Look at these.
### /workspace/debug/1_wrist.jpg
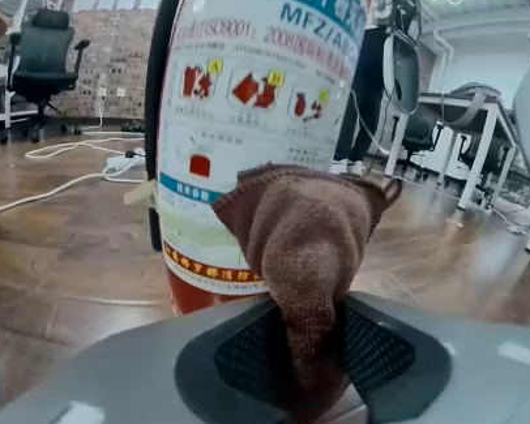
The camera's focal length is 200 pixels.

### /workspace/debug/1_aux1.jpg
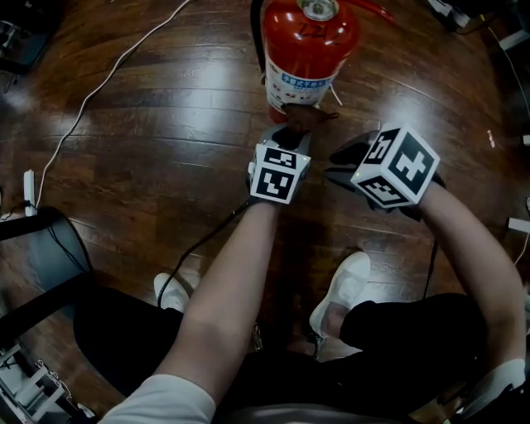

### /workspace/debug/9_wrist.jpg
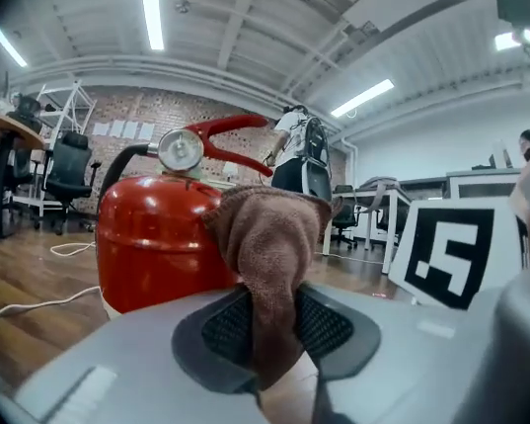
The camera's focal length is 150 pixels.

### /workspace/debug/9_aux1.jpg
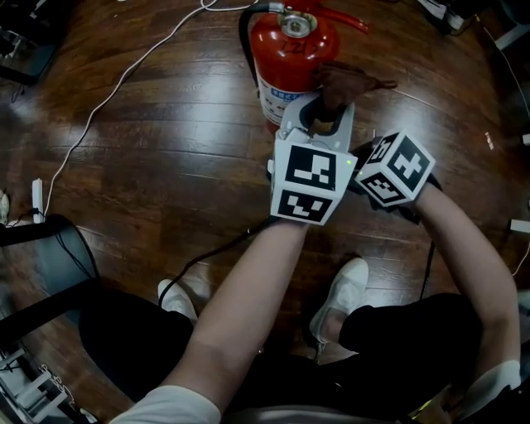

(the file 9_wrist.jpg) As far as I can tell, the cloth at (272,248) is 86 millimetres from the camera.
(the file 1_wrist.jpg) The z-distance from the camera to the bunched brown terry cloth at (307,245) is 94 millimetres.
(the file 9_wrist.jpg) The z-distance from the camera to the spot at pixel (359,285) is 754 millimetres.
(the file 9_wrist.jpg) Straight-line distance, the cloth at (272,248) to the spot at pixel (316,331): 55 millimetres.
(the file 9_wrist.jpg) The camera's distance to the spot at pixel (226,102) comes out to 2213 millimetres.
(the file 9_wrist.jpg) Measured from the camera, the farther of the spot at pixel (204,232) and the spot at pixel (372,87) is the spot at pixel (372,87).
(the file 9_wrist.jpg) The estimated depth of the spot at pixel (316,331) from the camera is 67 millimetres.
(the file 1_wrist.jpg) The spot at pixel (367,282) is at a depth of 299 millimetres.
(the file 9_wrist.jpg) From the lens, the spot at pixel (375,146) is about 2608 millimetres away.
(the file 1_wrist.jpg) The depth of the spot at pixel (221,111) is 85 millimetres.
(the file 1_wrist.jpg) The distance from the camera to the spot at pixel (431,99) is 936 millimetres.
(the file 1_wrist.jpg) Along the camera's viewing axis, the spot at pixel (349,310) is 85 millimetres out.
